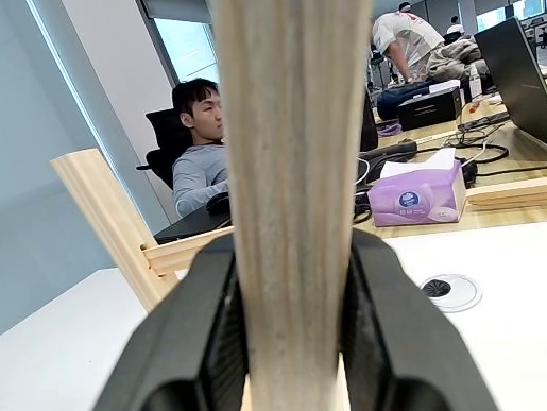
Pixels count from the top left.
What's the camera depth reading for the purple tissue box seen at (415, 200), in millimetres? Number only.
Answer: 443
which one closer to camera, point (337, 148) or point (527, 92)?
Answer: point (337, 148)
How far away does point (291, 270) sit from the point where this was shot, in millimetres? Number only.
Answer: 69
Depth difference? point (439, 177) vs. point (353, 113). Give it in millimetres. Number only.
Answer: 368
